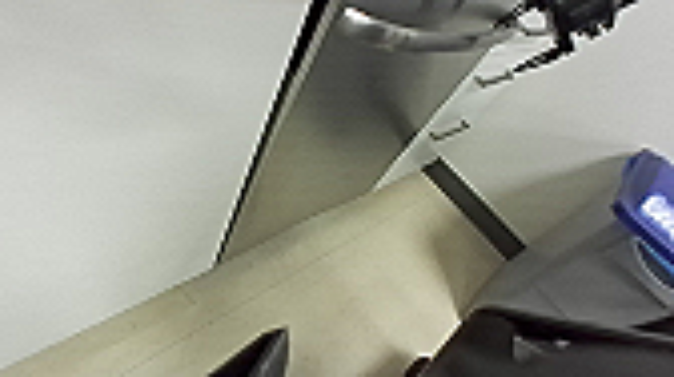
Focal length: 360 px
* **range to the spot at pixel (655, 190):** 83.4 cm
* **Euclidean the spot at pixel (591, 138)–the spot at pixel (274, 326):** 120.2 cm
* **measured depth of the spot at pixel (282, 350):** 11.5 cm
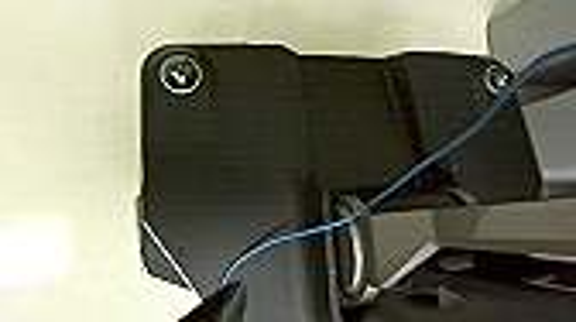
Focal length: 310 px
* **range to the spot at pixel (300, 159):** 42.8 cm
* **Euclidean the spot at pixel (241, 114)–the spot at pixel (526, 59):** 85.0 cm
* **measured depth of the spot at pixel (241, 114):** 43.4 cm
